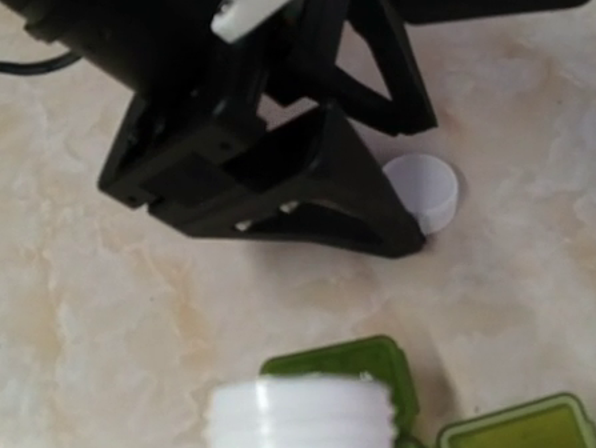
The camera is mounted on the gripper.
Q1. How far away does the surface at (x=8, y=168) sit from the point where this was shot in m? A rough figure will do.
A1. 0.29 meters.

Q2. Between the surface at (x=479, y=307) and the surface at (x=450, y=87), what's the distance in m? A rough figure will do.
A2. 0.11 meters.

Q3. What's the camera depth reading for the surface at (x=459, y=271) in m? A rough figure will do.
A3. 0.23 meters.

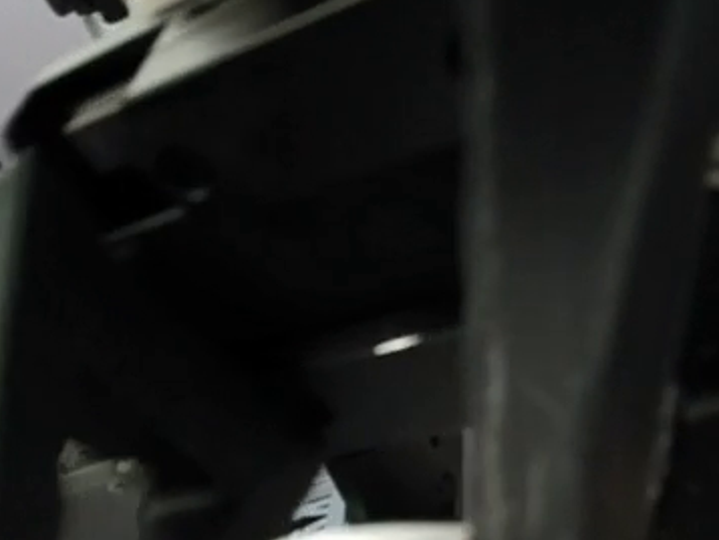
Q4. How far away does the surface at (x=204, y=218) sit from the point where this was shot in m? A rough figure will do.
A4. 0.13 meters.

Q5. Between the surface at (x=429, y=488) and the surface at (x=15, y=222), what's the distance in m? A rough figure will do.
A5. 0.49 meters.

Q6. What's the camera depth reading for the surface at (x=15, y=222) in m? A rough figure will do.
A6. 0.12 meters.

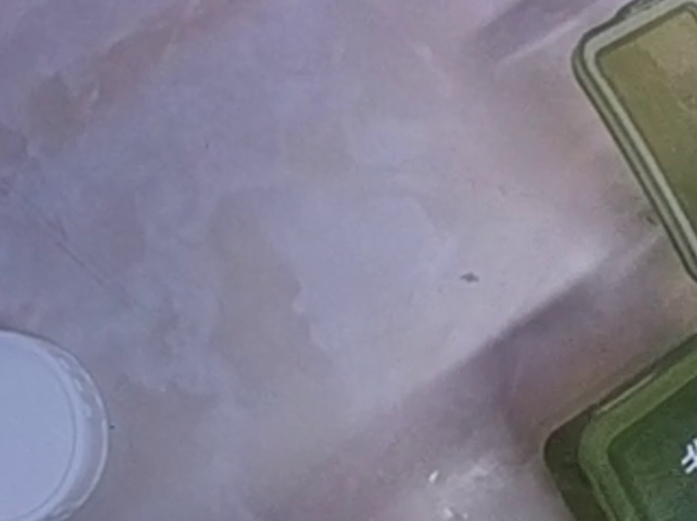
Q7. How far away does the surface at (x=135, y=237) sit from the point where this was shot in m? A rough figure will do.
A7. 0.12 meters.

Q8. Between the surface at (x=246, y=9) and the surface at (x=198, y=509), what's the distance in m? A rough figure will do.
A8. 0.08 meters.

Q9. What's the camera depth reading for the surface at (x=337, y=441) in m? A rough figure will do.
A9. 0.11 meters.

